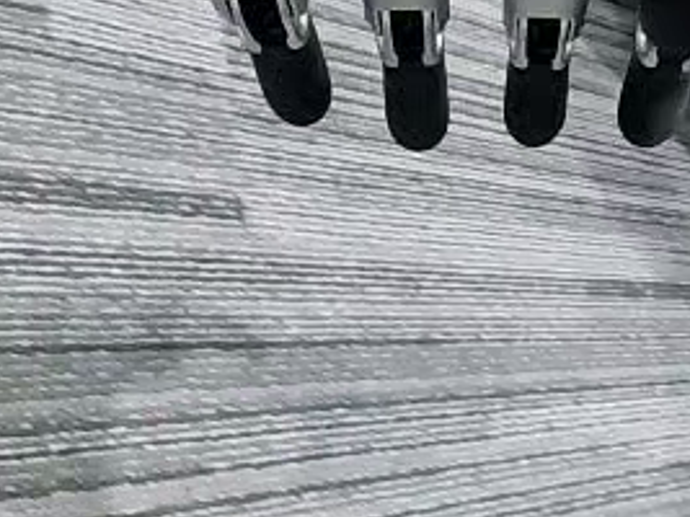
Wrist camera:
### Could you work out the distance between the surface at (427, 507) and the surface at (538, 32)?
12.0 inches.

### Which of the surface at (621, 458) or the surface at (414, 81) is the shorter distance from the camera?
The surface at (414, 81).

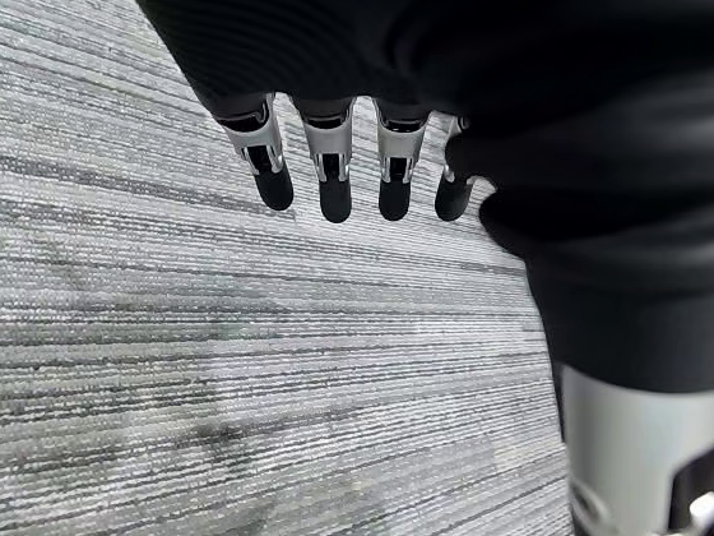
### Could you work out the distance between the surface at (429, 333) and the surface at (631, 424)?
15.9 inches.

### Which of the surface at (415, 225) or the surface at (259, 439) is the shorter distance from the camera?
The surface at (259, 439).

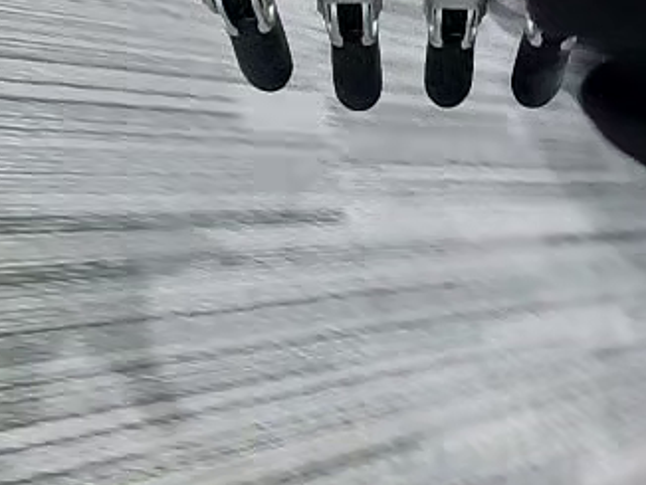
### Could you work out the distance between the surface at (538, 295) and the surface at (280, 422)?
12.0 inches.

### Which of the surface at (355, 272) or the surface at (543, 147) is the shorter distance from the camera?
The surface at (355, 272).

